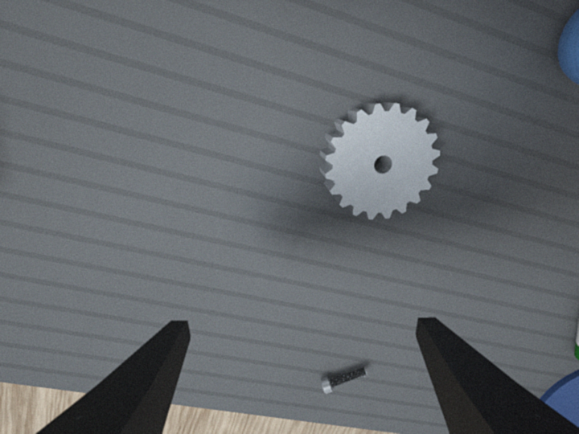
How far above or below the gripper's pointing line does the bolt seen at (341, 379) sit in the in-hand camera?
Down by 9.2 centimetres.

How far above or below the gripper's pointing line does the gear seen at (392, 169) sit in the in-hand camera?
Up by 3.9 centimetres.

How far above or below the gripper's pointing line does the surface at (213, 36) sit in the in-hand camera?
Up by 9.3 centimetres.

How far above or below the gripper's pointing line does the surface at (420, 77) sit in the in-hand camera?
Up by 7.6 centimetres.

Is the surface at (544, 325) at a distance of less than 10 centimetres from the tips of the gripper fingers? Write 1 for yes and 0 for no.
0

